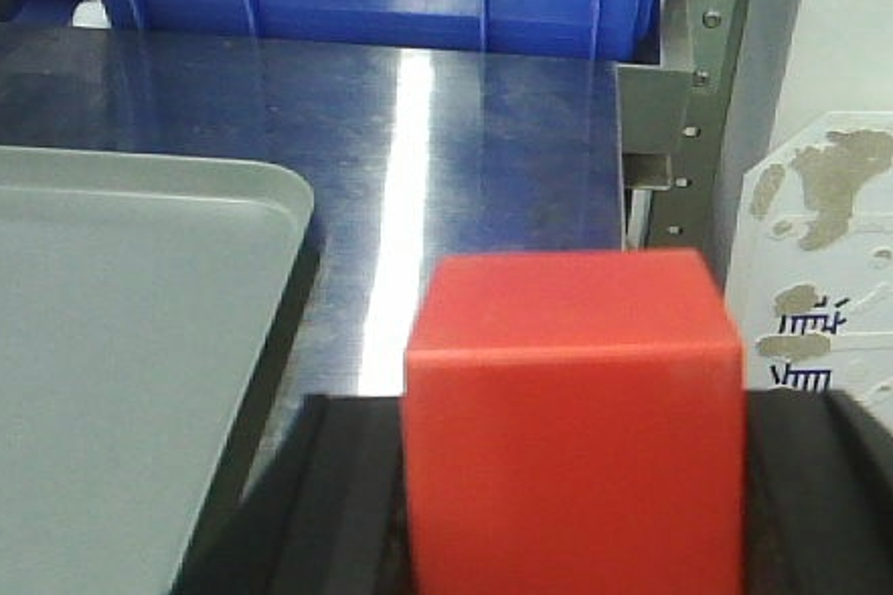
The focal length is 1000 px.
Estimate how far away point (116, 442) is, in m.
0.337
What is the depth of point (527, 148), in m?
0.503
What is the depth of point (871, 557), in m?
0.088
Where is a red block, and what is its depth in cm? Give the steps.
Location: (576, 405)
Endpoints: (405, 456), (741, 446)
Apparent size = √((741 - 405)² + (456 - 446)²) = 336 px
Physical size ≈ 3.3 cm
Distance = focal length · physical size / apparent size = 1000 · 3.3 / 336 = 9.8 cm
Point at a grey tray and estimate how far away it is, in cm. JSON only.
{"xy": [102, 284], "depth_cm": 39.6}
